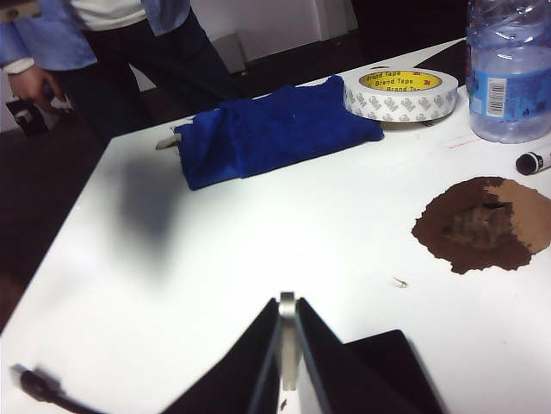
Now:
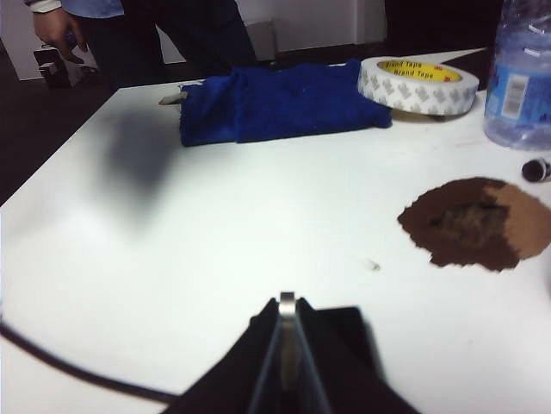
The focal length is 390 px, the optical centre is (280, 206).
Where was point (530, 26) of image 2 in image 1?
[499, 32]
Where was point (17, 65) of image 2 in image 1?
out of view
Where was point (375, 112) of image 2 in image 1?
[367, 128]
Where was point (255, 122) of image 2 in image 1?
[255, 156]
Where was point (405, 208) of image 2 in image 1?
[417, 220]
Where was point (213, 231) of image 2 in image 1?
[242, 273]
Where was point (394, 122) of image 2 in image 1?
[385, 132]
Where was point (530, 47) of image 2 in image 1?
[502, 52]
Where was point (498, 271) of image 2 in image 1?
[515, 269]
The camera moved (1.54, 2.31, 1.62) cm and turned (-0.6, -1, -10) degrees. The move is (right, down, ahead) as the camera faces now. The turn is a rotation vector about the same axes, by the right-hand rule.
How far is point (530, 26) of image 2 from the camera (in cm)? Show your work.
Match in image 1: (499, 32)
Lens distortion: small
Corrected for the turn = (499, 32) rotated by (0.6, 1, 10) degrees = (537, 67)
Parallax in y = 67 - 26 = 41 px
Pixels from centre = 67 - 206 = -139 px
Depth = (focal length * move down - pixels from centre * move ahead) / parallax = (390 * 2.31 - (-139) * 1.62) / 41 = (900.9 - (-225.18)) / 41 = 1126.08 / 41 = 27.5 cm
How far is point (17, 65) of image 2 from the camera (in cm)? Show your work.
Match in image 1: out of view, so can't triangulate
Depth ~ 364.2 cm
